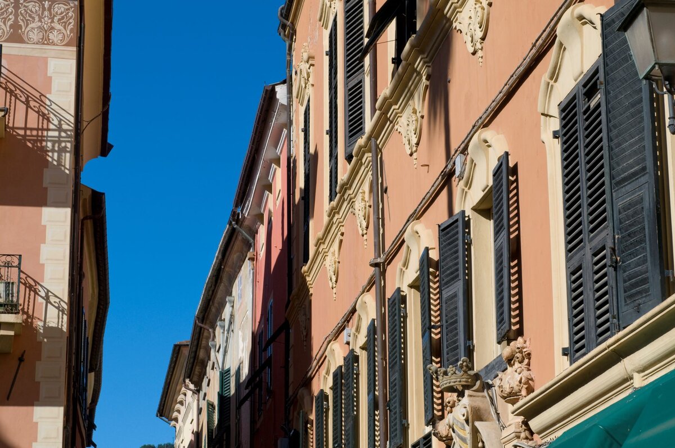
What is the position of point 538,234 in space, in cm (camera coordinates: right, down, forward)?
(144, 7, 911)

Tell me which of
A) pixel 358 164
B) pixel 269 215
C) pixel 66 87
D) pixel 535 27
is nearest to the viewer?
pixel 535 27

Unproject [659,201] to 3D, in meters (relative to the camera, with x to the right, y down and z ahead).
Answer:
(1.73, -0.12, 6.79)

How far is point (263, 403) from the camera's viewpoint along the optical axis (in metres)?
27.2

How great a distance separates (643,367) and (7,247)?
13.5 m

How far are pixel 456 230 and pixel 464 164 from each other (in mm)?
642

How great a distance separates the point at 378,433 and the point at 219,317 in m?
25.4

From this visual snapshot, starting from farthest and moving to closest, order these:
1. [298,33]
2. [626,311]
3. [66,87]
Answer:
[298,33] > [66,87] > [626,311]

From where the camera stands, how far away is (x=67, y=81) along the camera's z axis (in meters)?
19.5

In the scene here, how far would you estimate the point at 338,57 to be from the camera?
18859 millimetres

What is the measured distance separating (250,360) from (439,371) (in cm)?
2115

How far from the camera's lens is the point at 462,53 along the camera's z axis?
11633 millimetres

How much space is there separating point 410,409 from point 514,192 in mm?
3912

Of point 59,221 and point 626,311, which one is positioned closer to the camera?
point 626,311

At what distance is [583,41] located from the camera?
8320 mm

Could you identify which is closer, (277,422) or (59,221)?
(59,221)

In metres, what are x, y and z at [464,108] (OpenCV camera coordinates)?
(1.15, -1.05, 11.47)

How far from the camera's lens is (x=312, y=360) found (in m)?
20.8

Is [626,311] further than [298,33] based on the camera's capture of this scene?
No

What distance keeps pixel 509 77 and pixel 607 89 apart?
8.06 feet

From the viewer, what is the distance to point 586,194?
311 inches

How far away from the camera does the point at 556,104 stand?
29.0ft

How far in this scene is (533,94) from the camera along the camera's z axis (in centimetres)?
941
